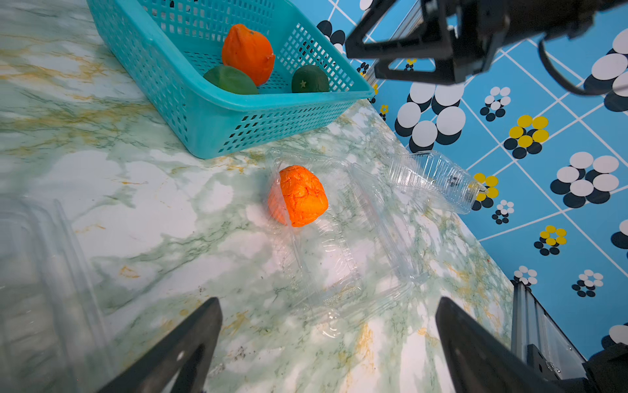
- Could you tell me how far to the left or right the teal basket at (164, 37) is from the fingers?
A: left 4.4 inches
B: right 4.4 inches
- A
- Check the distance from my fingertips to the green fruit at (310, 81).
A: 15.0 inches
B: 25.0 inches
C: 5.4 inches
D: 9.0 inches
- A
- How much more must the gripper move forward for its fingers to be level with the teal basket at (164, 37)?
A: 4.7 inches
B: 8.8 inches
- A
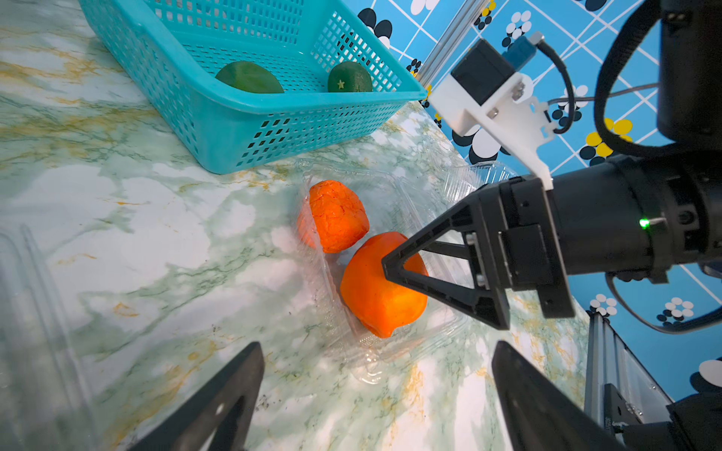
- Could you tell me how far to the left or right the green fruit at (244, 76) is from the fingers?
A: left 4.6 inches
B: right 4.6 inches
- A
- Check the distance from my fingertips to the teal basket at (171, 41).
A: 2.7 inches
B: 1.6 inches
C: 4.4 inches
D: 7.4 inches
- D
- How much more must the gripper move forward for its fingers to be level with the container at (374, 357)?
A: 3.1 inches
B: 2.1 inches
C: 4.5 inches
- A
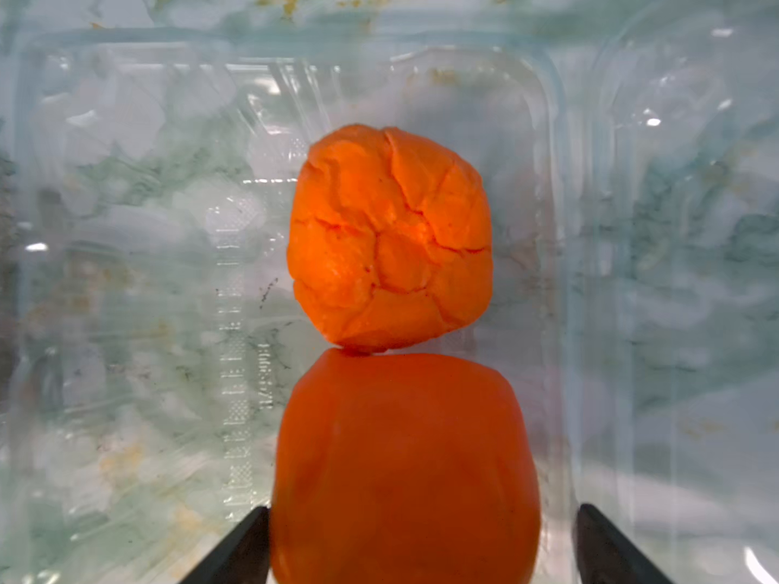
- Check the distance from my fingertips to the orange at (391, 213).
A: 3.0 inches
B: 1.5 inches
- A
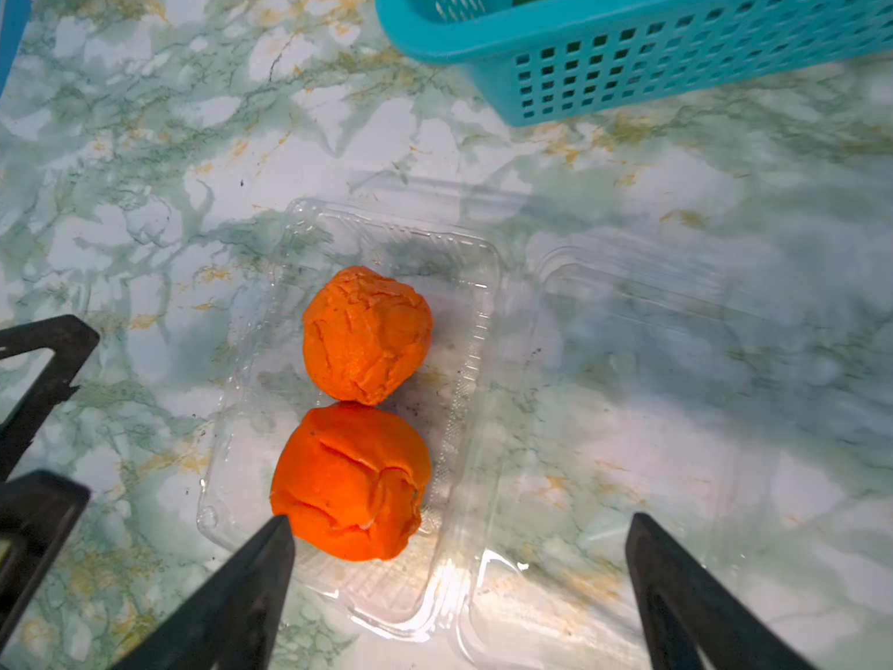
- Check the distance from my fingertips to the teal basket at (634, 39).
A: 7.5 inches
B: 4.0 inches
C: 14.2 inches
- A
